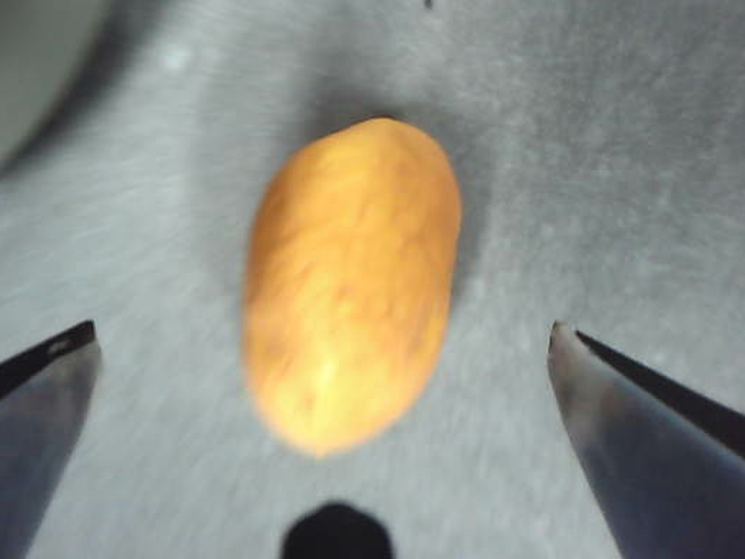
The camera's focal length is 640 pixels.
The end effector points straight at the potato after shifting 0.6 centimetres right and 0.1 centimetres up.
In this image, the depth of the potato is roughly 15.6 centimetres.
